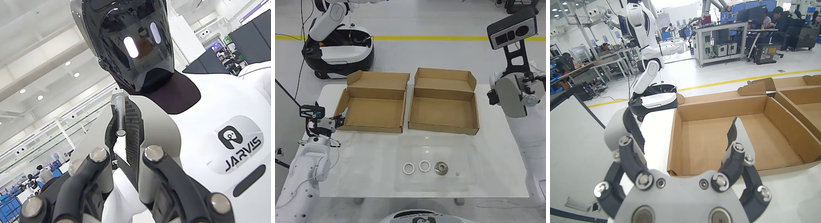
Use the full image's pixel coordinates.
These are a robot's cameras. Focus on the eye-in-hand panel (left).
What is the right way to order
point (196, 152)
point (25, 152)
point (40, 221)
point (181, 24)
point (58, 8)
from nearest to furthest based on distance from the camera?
1. point (40, 221)
2. point (196, 152)
3. point (58, 8)
4. point (181, 24)
5. point (25, 152)

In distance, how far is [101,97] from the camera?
5.976 meters

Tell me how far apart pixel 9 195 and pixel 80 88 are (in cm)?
362.2

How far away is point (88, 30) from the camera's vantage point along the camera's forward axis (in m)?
0.288

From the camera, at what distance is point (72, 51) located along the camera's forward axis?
165.73 inches

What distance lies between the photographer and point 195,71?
3223mm

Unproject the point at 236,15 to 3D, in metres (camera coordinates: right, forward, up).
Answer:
(3.033, 5.437, 2.926)

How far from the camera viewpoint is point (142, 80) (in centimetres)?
35.3

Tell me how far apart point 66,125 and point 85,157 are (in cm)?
624.9

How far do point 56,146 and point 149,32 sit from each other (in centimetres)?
620.8

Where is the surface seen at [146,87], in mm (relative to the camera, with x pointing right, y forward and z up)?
(17, 366, 47)

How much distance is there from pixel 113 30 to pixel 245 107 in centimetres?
24.4

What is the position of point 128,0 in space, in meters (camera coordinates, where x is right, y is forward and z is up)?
(-0.013, 0.279, 0.170)

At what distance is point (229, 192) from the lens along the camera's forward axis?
0.262m

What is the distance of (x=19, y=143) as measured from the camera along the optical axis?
5670 millimetres

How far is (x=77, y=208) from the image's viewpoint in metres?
0.065

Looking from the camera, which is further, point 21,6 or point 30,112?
point 30,112

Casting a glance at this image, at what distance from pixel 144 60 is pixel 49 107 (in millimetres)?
6278

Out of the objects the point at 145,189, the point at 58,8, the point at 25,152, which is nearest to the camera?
the point at 145,189

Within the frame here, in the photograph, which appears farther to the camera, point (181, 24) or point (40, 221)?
point (181, 24)

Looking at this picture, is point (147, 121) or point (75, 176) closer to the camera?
point (75, 176)

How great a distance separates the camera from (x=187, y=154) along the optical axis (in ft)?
0.882

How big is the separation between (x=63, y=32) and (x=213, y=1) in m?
4.773
